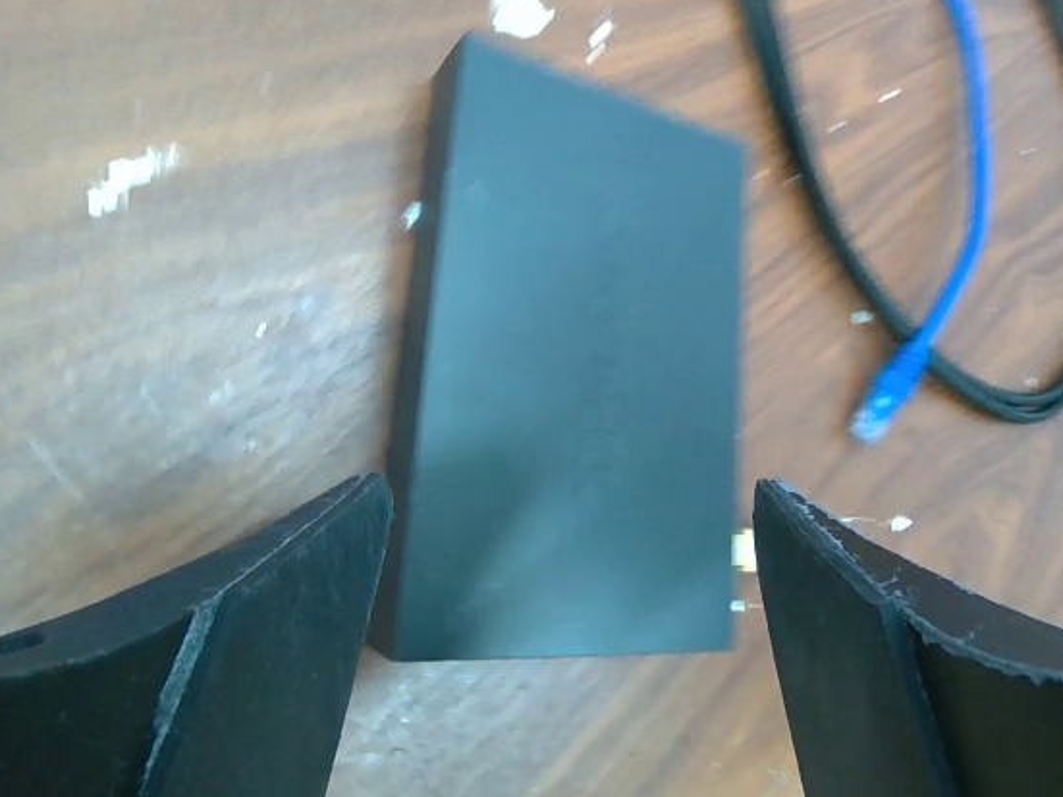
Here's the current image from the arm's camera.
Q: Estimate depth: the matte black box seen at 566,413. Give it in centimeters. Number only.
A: 19.7
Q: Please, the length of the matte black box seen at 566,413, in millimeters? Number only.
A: 156
